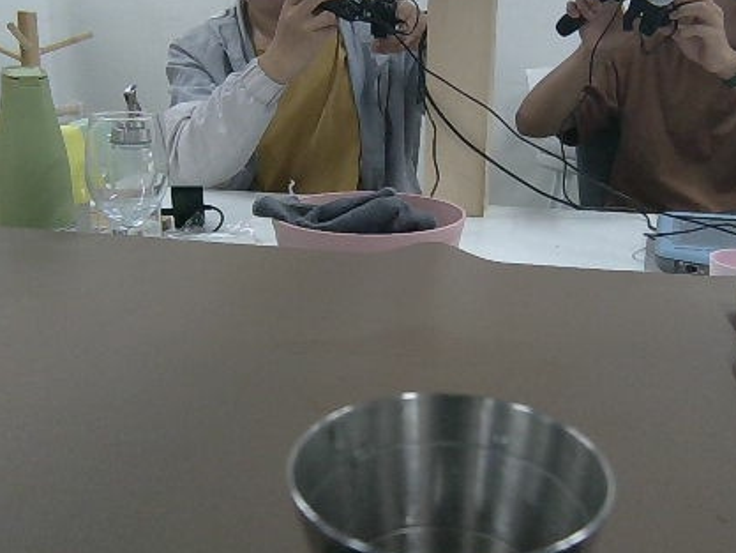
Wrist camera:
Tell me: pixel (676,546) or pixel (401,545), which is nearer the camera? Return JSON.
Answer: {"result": "pixel (401,545)"}
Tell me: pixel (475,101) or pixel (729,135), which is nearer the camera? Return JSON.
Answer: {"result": "pixel (475,101)"}
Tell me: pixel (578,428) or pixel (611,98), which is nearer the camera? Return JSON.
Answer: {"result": "pixel (578,428)"}
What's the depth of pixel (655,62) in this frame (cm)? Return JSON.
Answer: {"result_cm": 144.5}
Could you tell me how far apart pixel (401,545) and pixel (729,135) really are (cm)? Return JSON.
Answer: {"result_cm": 146.8}
